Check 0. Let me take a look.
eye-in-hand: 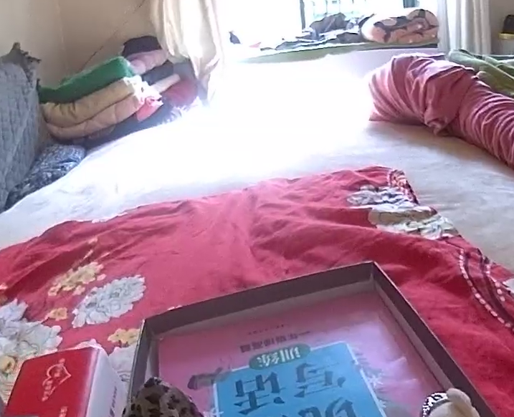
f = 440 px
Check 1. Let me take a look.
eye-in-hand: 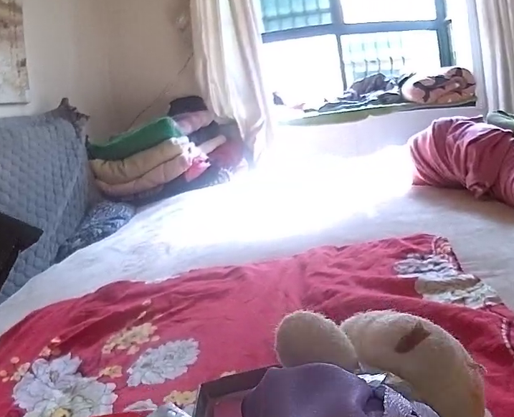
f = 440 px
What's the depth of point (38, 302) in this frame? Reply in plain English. Seen from the camera, point (38, 302) lies at a depth of 97.3 cm.
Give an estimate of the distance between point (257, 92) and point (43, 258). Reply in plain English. Measured in 3D, the distance from point (257, 92) to point (43, 258) is 174.3 cm.
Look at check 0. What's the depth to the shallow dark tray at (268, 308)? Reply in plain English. The estimated depth of the shallow dark tray at (268, 308) from the camera is 40.1 cm.
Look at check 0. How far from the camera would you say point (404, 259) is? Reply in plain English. Point (404, 259) has a depth from the camera of 43.3 cm.
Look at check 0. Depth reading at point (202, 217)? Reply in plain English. The estimated depth of point (202, 217) from the camera is 69.8 cm.
